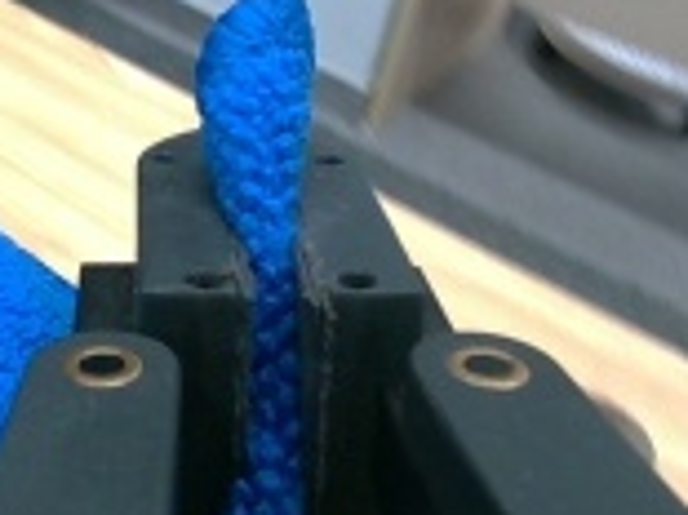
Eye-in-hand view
Operator: Report the depth value at the surface at (348, 68).
Robot: About 1.71 m.
Operator: I want the one farther from the camera, the surface at (610, 2) or the surface at (90, 295).
Robot: The surface at (610, 2).
Operator: Which is farther away in this picture, the surface at (241, 472) or the surface at (2, 455)?
Robot: The surface at (241, 472).
